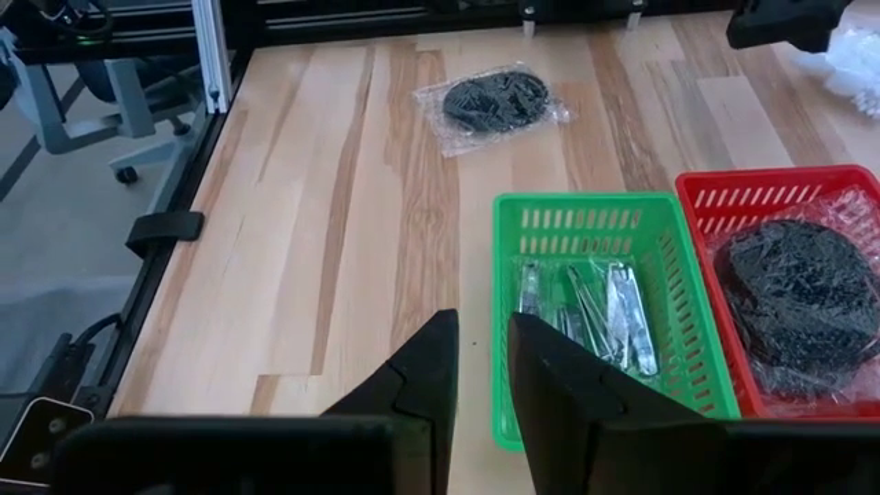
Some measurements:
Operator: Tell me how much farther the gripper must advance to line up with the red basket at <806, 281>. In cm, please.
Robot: 13.5 centimetres
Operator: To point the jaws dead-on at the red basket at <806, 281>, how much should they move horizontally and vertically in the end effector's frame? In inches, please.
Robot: 7.9 inches to the right, 2.0 inches down
